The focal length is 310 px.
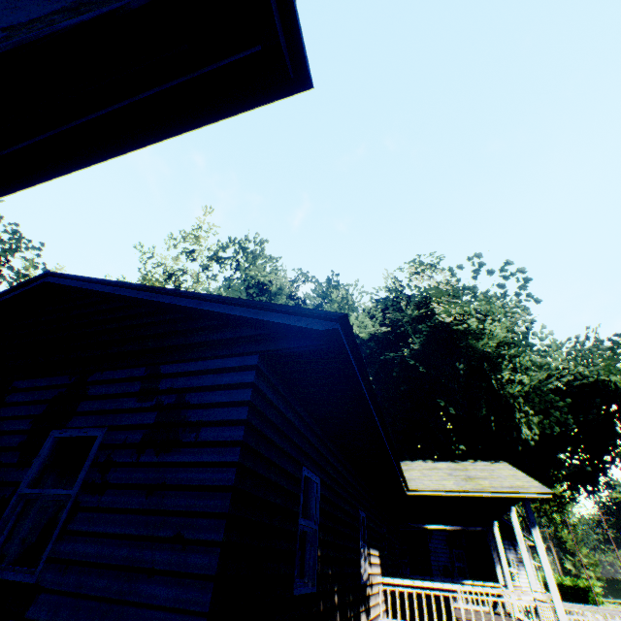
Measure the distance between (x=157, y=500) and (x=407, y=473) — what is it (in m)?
12.6

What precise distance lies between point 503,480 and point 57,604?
508 inches

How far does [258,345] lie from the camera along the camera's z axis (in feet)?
14.1

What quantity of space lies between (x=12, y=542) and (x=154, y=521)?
10.5 meters

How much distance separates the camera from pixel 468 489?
1030 centimetres

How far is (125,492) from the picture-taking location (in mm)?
3545

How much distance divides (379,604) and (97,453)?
10629 millimetres

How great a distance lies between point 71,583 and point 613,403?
77.4ft

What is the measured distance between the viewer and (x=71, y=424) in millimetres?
4457

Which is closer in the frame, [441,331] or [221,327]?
[221,327]

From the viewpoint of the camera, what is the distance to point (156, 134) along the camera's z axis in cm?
203

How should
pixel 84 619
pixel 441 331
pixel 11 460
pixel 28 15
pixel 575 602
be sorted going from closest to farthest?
pixel 28 15
pixel 84 619
pixel 11 460
pixel 441 331
pixel 575 602

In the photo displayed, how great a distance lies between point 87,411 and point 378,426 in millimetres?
4724

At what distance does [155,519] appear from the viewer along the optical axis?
3.25m

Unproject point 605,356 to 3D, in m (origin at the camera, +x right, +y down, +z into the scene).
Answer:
(17.19, 2.68, 18.06)

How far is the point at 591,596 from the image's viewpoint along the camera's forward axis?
44.2 meters

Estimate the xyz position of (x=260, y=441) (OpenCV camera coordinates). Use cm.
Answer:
(-63, 166, 391)

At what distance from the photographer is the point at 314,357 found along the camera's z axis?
421 cm

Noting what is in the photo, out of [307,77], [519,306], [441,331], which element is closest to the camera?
[307,77]

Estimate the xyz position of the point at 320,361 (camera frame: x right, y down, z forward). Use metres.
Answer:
(0.14, 0.70, 4.29)

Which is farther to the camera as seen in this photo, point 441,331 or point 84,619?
point 441,331

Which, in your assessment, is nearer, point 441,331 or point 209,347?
point 209,347

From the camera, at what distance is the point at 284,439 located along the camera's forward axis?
463cm
